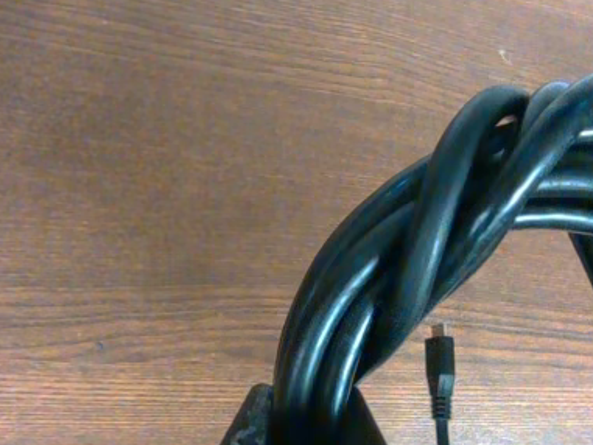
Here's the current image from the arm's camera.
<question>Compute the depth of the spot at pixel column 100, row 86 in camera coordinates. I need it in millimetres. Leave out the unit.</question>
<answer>291</answer>
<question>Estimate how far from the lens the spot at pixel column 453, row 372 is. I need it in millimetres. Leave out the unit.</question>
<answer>297</answer>
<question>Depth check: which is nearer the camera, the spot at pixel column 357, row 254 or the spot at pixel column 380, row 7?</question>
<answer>spot at pixel column 357, row 254</answer>
